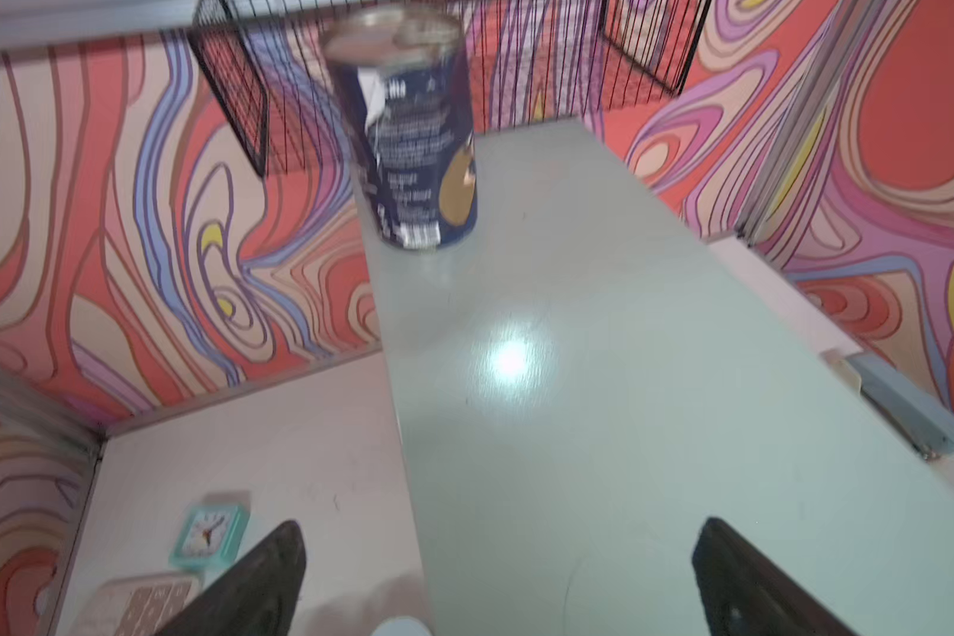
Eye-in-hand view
Width-wise, the teal clock comes in at 0.070 m.
